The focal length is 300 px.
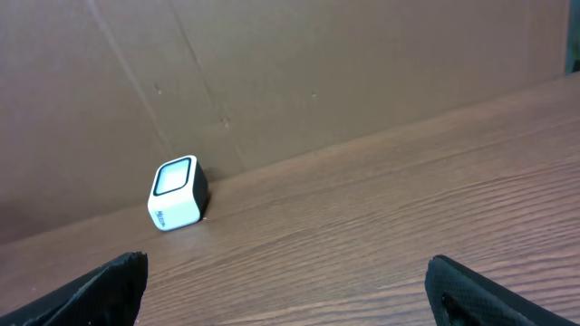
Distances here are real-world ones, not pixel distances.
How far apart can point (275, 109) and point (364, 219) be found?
0.306 m

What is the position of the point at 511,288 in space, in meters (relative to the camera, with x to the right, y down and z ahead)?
(0.191, 0.108, 0.247)

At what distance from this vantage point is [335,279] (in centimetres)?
31.5

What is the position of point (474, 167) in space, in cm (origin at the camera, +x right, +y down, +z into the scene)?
(26.0, 0.7, 40.6)

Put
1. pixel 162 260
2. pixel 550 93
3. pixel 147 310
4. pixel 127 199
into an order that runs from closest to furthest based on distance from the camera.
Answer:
pixel 147 310, pixel 162 260, pixel 550 93, pixel 127 199

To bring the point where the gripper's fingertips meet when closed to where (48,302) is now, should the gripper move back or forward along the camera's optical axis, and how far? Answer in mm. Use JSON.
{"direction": "back", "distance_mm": 33}

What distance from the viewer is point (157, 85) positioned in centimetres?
58.2

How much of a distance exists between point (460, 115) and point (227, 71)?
45.4cm

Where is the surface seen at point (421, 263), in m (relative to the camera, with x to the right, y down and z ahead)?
(0.137, 0.103, 0.298)

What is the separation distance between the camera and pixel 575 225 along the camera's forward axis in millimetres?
280

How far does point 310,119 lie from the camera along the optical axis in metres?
0.605

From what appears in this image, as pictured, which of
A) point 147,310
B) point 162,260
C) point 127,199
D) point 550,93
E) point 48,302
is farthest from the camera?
point 127,199

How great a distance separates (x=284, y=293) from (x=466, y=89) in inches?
20.46

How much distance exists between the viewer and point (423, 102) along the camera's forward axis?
1.917ft

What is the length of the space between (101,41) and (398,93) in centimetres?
57.7

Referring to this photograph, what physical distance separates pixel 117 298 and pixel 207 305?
298 millimetres

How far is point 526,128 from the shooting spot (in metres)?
0.446

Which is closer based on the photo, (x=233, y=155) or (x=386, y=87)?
(x=386, y=87)

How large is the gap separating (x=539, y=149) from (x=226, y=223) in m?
0.468

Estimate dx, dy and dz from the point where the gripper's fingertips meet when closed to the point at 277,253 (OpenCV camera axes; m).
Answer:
(-0.012, 0.085, 0.290)

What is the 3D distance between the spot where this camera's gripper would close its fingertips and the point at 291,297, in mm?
246

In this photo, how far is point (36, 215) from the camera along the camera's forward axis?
2.419 ft

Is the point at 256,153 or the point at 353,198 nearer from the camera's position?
the point at 353,198

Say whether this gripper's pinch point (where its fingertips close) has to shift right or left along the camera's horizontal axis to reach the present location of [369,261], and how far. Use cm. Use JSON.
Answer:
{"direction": "right", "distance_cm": 9.0}

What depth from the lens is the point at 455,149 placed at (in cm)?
45.8

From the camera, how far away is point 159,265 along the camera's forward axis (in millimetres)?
445

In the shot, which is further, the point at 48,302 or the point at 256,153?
the point at 256,153
